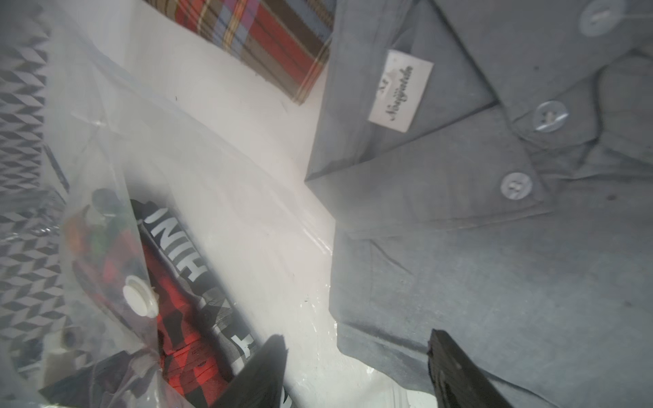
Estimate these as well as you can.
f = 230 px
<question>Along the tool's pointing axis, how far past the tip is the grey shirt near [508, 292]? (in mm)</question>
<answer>31 mm</answer>
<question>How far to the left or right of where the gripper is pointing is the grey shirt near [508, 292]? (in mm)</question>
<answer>right: 92 mm</answer>
